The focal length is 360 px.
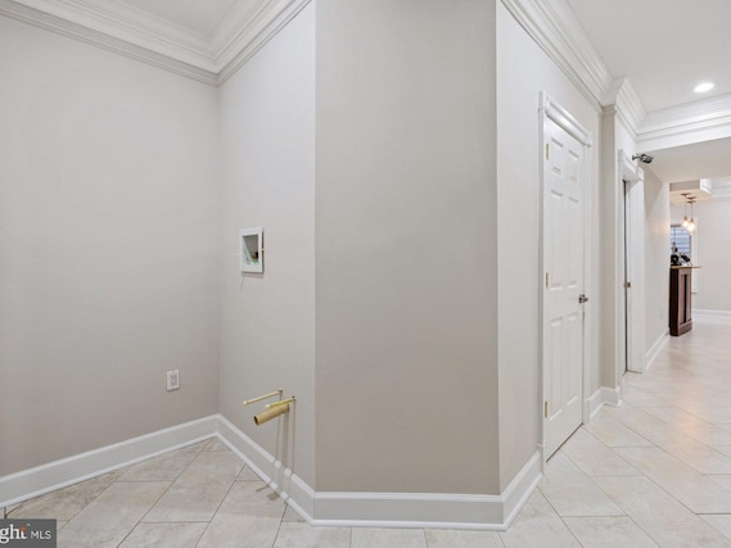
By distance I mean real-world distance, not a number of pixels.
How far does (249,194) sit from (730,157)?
5132mm

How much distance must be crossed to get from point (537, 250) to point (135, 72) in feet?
8.81

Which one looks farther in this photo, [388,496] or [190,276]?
[190,276]

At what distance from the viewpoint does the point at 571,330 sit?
246 centimetres

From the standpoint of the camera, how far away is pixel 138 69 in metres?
2.32

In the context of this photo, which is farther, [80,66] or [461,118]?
[80,66]

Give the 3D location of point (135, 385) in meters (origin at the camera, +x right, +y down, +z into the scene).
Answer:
(-1.44, 0.71, 2.33)

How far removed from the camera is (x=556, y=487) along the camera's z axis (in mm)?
1909

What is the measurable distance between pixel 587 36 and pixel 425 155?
70.8 inches

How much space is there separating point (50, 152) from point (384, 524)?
2.60 meters

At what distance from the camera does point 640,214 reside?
3.78 meters

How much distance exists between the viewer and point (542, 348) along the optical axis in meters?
2.01

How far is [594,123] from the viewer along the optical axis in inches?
112

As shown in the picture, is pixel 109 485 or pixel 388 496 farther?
pixel 109 485

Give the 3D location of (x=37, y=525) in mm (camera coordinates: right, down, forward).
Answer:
(-1536, 1185, 1755)

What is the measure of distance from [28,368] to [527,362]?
2.67 m

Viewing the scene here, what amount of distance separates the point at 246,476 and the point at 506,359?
1606 mm

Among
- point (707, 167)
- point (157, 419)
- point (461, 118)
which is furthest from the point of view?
point (707, 167)

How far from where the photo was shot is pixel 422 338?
5.41 feet

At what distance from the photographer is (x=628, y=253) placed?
11.8 feet

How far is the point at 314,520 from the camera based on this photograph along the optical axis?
1.68 meters

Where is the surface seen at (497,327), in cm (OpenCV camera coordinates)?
(61, 25, 163)

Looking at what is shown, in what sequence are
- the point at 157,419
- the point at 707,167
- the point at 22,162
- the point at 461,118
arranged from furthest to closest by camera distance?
1. the point at 707,167
2. the point at 157,419
3. the point at 22,162
4. the point at 461,118
